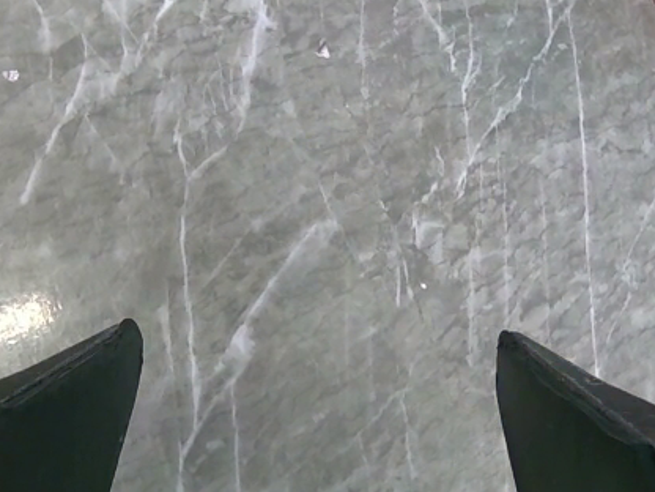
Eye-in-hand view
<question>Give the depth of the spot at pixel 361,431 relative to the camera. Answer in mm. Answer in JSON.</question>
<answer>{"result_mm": 352}</answer>
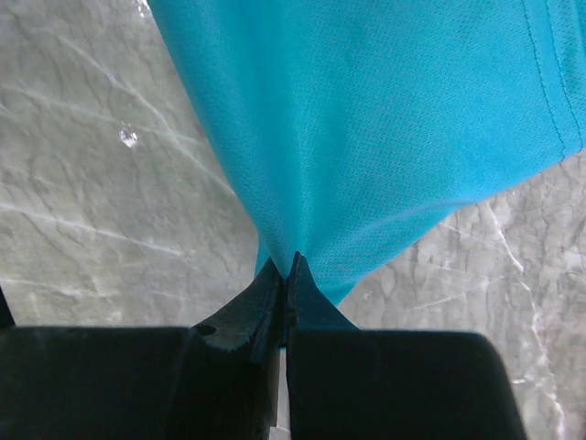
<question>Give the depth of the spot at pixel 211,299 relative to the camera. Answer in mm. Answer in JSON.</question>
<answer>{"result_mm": 182}</answer>
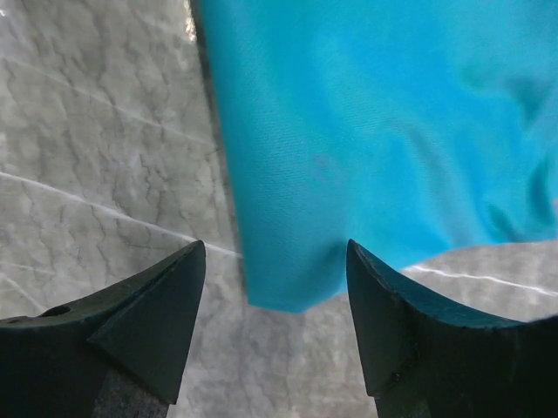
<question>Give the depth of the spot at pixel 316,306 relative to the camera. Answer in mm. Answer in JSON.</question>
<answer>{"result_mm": 192}</answer>
